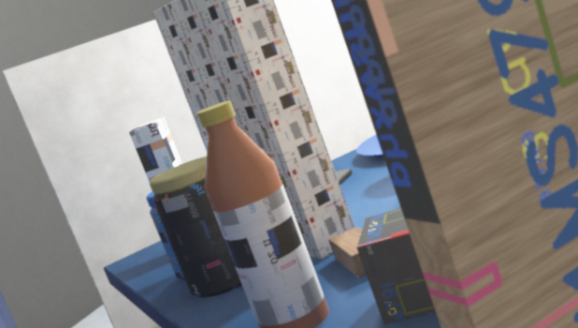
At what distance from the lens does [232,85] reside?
802 mm

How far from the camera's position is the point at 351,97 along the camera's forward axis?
1.400 m

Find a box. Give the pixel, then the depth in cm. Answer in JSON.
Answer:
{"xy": [262, 88], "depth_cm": 75.9}

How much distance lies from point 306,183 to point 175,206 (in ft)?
0.465

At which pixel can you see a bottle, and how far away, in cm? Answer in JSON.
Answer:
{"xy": [260, 230], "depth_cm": 60.8}

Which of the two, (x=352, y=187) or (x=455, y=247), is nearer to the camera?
(x=455, y=247)

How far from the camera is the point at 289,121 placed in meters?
0.775

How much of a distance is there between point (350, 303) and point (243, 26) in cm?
30.0

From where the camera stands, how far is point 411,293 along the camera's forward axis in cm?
57.6

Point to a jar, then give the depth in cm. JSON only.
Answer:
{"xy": [194, 230], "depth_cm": 78.0}

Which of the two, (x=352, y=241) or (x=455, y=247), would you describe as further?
(x=352, y=241)

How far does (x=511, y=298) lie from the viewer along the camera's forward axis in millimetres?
234

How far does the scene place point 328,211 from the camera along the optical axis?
799 mm

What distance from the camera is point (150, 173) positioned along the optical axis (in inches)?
39.05

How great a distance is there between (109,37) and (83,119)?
141mm

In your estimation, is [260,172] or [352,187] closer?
[260,172]

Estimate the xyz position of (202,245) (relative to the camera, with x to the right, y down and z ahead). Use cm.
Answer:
(-9.3, 8.7, 78.4)

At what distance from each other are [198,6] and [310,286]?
34.1 cm

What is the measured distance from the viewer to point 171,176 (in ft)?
2.566

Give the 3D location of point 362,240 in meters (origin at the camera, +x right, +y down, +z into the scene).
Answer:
(0.059, 0.061, 0.586)
